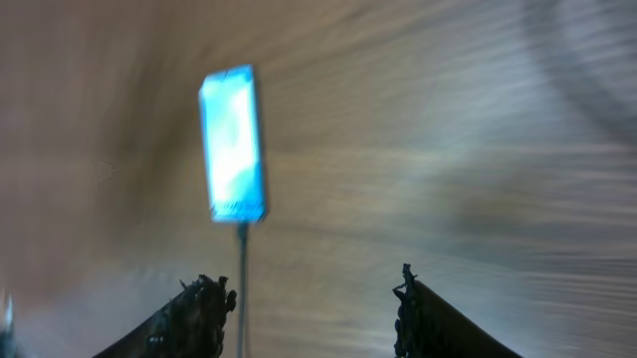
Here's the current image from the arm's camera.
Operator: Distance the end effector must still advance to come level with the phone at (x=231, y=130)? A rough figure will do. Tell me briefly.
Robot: Something like 26 cm.
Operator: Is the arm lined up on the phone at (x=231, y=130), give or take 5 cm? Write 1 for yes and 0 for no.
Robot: 0
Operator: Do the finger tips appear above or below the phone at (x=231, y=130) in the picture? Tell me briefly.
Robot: The finger tips appear below the phone at (x=231, y=130) in the picture.
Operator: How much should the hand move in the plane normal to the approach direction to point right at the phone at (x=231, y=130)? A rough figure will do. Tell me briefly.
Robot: It's 9 cm left and 3 cm down.
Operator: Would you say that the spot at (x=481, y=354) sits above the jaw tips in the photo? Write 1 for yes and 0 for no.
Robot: 0.
